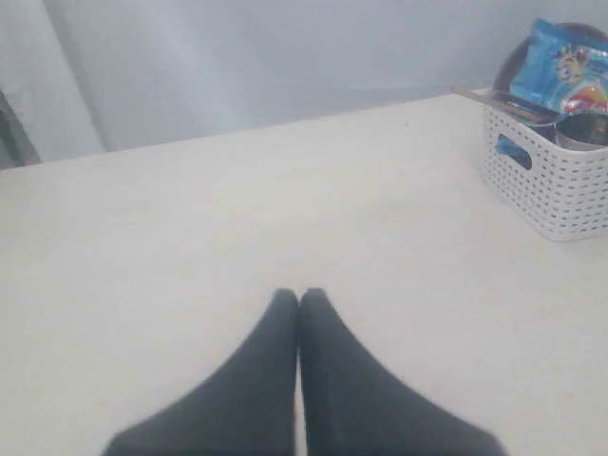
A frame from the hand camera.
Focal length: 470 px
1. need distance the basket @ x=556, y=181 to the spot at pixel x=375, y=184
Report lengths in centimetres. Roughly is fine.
Roughly 18 centimetres.
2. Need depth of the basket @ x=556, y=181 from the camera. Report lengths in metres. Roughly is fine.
Its depth is about 0.37 metres.
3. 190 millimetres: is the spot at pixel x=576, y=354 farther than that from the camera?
Yes.
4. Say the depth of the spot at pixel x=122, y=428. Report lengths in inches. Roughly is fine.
Close to 12 inches.
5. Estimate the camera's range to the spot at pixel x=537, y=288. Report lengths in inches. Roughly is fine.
About 14 inches.
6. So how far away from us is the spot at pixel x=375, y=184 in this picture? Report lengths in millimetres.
The camera is 506 millimetres from the spot at pixel x=375, y=184.
